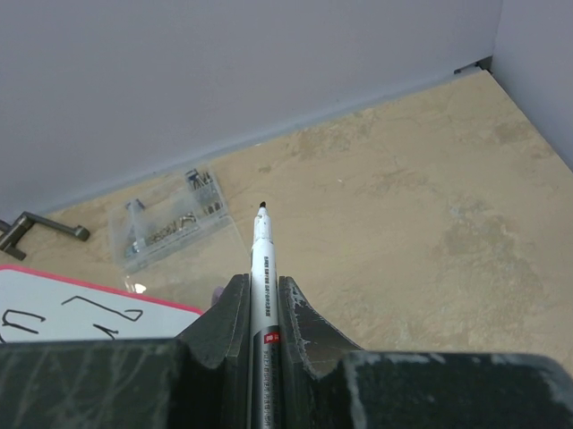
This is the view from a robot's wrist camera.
The white uncapped marker seen at [262, 246] has a depth from the camera of 0.153 m.
In the depth comparison of point [521, 28] and point [20, 135], the closer one is point [521, 28].
Going straight from point [169, 304] to the white uncapped marker seen at [262, 246] covers 0.383 m.
Point [28, 77] has a depth from the camera of 0.584 m.
Of point [104, 398] and point [143, 79], the one nearer the lens is point [104, 398].
